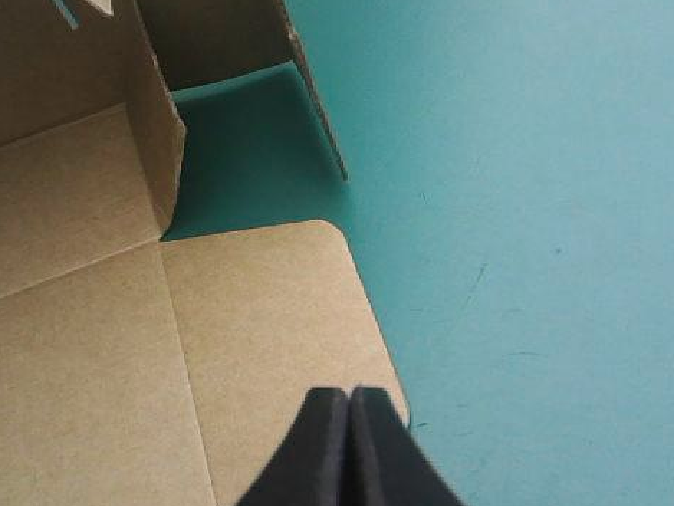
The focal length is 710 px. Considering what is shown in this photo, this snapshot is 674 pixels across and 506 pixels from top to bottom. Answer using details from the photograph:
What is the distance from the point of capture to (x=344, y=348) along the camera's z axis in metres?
0.340

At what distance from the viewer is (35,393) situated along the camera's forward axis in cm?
35.8

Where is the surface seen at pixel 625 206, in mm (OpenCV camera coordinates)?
(140, -23, 346)

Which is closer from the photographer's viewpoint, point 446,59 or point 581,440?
point 581,440

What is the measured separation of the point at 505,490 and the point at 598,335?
81 millimetres

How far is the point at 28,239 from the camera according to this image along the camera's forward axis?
396mm

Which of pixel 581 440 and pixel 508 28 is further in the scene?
pixel 508 28

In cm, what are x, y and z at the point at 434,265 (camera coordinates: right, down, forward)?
(4.9, 0.6, 35.3)

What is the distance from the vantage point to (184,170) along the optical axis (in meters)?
0.406

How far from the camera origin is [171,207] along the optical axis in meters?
0.379

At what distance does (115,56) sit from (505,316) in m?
0.246

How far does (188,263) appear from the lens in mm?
376

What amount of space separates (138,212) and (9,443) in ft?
0.438

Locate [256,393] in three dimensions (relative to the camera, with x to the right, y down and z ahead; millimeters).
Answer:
(-38, 66, 336)

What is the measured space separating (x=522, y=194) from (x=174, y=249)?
18.4 cm

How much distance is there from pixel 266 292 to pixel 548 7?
0.229 m

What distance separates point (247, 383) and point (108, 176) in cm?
15.3

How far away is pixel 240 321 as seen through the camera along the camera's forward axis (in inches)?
13.99

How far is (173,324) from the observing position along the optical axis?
361 mm

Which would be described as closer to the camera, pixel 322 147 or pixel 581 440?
pixel 581 440

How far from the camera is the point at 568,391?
314mm
